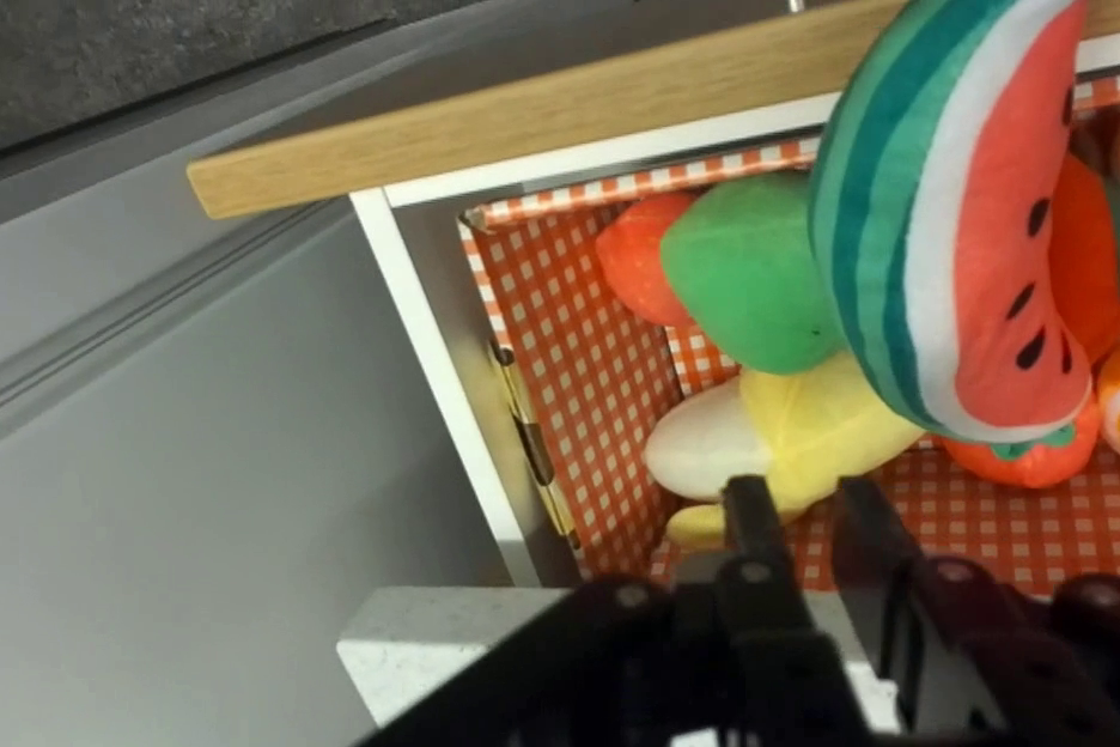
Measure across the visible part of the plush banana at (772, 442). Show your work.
True size ≈ 5.7 cm
Endpoints: (735, 376), (808, 506)
Apparent size = √((808 - 735)² + (506 - 376)²) = 149 px
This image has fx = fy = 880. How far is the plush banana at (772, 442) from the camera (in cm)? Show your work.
Depth = focal length · true size / apparent size = 880 · 5.7 / 149 = 33.7 cm
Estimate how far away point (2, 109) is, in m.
1.391
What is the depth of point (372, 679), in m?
0.317
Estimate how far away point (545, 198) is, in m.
0.266
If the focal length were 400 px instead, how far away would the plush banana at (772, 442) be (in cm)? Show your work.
Depth = focal length · true size / apparent size = 400 · 5.7 / 149 = 15.3 cm
